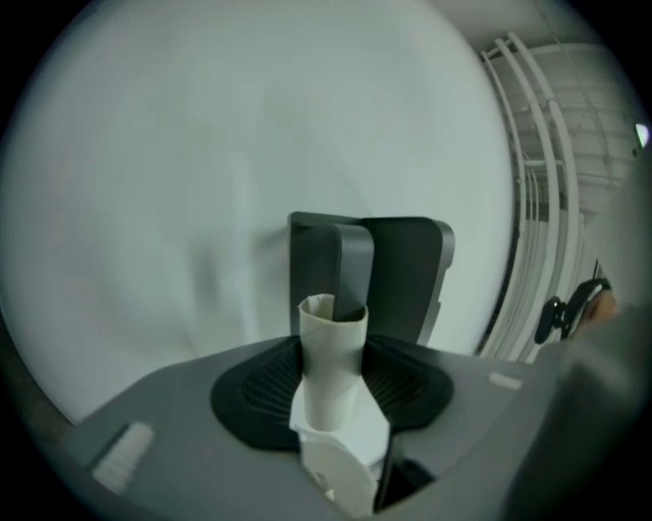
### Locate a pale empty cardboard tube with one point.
column 331, row 351

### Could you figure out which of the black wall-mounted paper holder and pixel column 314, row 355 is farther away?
black wall-mounted paper holder

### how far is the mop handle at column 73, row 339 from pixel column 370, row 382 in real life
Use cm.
No mop handle visible

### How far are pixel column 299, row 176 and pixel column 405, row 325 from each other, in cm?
15.5

